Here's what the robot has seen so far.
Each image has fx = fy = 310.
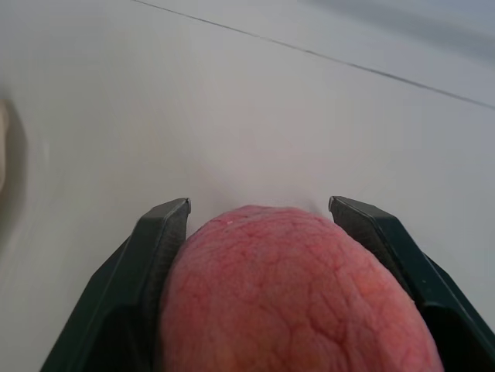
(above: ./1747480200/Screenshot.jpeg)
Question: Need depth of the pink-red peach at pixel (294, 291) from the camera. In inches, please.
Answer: Approx. 2.2 inches

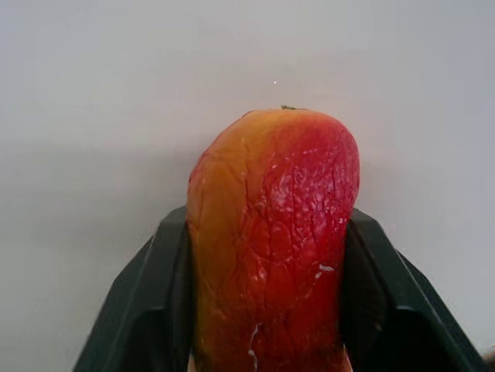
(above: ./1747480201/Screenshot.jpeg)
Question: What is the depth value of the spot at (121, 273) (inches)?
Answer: Approx. 2.5 inches

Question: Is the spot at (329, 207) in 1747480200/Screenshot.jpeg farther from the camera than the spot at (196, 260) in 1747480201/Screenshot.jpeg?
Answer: Yep

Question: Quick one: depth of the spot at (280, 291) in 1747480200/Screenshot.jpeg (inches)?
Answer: Approx. 2.2 inches

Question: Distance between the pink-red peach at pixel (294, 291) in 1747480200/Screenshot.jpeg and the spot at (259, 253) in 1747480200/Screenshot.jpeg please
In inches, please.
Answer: Approx. 0.4 inches

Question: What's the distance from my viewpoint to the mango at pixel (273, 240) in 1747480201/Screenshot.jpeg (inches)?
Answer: Approx. 2.5 inches

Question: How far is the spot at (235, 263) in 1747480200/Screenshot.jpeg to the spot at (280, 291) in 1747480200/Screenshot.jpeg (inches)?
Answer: Approx. 0.4 inches

